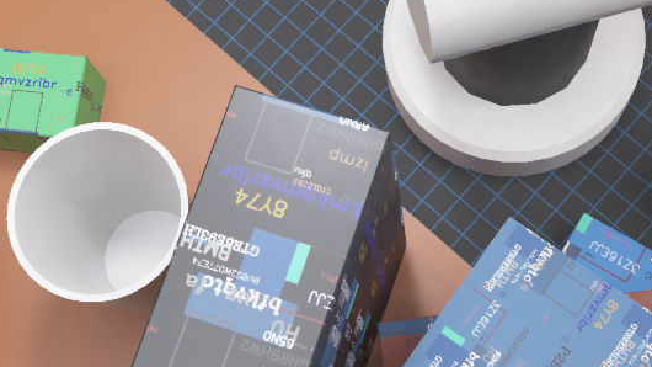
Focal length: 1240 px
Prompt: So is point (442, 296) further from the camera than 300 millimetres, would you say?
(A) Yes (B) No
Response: (A) Yes

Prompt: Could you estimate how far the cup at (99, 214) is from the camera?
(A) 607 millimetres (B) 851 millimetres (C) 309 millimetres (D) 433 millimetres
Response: (A) 607 millimetres

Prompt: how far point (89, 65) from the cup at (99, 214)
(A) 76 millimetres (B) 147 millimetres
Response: (A) 76 millimetres

